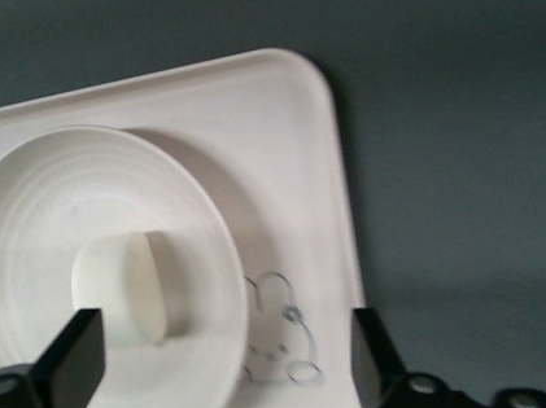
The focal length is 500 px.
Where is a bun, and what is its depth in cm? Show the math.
Location: (127, 290)
Endpoints: (108, 237), (126, 346)
Apparent size = sqrt((126 - 108)^2 + (346 - 237)^2) = 110 px
Physical size ≈ 6.0 cm
Distance = focal length * physical size / apparent size = 500 * 6.0 / 110 = 27.3 cm
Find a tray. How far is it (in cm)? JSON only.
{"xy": [284, 141], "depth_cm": 28.0}
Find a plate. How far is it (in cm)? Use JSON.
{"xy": [26, 219], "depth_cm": 32.3}
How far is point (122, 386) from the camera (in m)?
0.31
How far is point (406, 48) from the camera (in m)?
0.26
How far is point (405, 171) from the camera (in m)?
0.27
